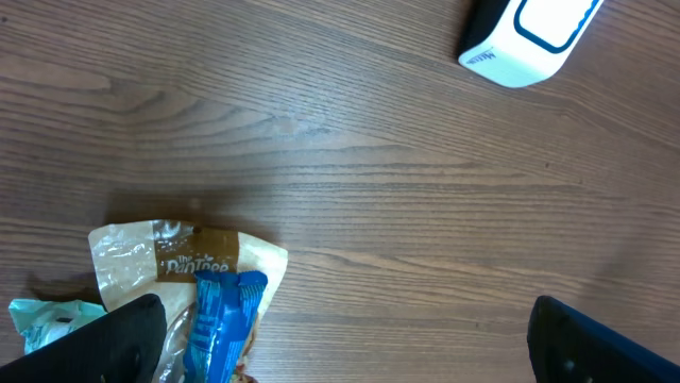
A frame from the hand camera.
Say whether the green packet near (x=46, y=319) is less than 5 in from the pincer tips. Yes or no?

no

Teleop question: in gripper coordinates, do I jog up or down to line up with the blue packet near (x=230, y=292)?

down

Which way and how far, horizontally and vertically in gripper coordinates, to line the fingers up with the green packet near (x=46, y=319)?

left: 8.8 in, down: 5.1 in

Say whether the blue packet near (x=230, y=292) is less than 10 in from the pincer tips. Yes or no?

yes

